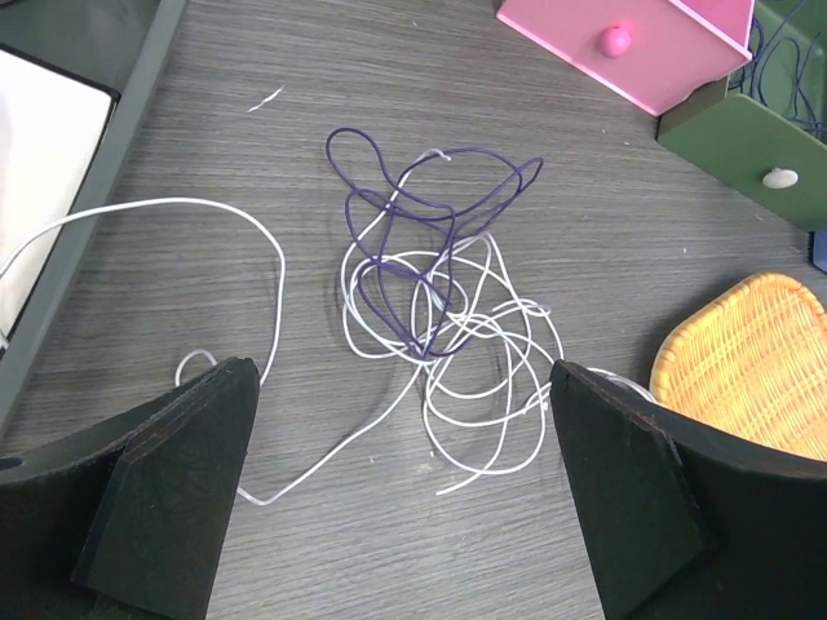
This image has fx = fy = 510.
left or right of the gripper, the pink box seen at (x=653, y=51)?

For the pink box seen at (x=653, y=51), it's right.

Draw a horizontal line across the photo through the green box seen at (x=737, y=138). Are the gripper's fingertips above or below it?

In the photo, the gripper's fingertips are below the green box seen at (x=737, y=138).

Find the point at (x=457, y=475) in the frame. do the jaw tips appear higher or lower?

In the frame, the jaw tips appear higher than the point at (x=457, y=475).

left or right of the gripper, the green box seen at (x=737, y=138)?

For the green box seen at (x=737, y=138), it's right.

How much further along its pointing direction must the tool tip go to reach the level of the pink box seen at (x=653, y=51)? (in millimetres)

About 263mm.

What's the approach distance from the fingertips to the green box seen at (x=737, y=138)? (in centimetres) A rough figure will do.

Looks like 24cm.

